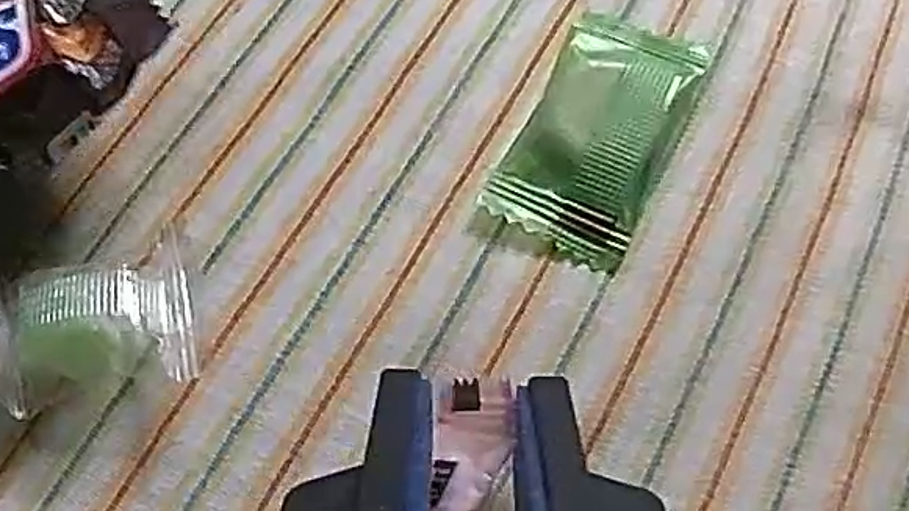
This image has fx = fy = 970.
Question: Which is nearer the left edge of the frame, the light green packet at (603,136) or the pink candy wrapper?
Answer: The pink candy wrapper.

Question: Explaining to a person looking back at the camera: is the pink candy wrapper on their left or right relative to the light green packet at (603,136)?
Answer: Right.

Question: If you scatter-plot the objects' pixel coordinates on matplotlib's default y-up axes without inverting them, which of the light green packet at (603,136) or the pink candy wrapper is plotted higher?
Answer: The pink candy wrapper.

